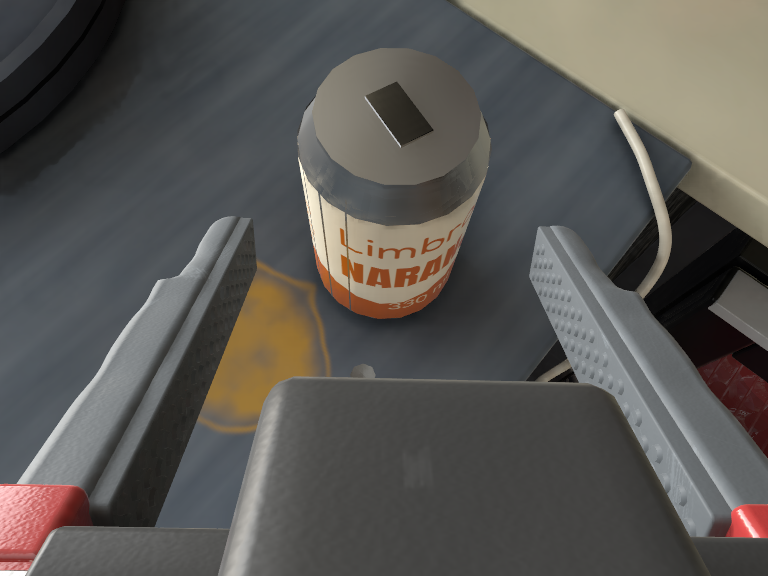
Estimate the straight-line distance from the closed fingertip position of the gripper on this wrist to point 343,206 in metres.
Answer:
0.027

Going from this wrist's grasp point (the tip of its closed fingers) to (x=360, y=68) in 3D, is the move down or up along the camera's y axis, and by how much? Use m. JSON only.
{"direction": "up", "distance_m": 0.060}

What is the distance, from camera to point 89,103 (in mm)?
319

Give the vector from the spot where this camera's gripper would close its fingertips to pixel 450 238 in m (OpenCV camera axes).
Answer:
(0.021, -0.006, 0.042)

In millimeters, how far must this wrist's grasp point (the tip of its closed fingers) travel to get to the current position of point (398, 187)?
20

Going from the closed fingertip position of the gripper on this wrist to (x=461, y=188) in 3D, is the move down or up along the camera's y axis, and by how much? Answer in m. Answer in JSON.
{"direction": "up", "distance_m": 0.020}

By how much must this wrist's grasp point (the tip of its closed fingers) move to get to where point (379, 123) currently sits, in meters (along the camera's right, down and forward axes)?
(-0.005, -0.040, 0.013)

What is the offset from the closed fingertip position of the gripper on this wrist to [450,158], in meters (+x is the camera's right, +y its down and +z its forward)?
(0.017, -0.028, 0.009)

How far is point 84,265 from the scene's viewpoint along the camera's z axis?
0.283 meters

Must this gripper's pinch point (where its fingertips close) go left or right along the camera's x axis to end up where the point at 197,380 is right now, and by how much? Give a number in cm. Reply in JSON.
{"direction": "left", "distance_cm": 4.0}

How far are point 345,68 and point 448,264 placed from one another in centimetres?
9.0

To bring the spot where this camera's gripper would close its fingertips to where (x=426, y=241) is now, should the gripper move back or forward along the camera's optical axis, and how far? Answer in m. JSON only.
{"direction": "forward", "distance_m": 0.031}

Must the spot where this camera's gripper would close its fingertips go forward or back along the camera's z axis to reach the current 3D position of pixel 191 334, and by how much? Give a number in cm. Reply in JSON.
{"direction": "back", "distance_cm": 5.6}

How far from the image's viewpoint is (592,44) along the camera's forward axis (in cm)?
34.9

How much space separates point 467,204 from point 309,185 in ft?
0.174

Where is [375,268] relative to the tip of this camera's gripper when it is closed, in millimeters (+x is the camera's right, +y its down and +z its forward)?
(-6, 4, 48)

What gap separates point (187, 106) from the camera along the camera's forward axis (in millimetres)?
321

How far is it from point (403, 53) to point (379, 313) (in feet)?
0.375

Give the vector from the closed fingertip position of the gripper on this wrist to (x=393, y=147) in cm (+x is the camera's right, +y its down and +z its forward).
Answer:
(0.0, -3.2, 1.0)

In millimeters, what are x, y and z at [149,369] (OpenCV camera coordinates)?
(-41, 14, 101)
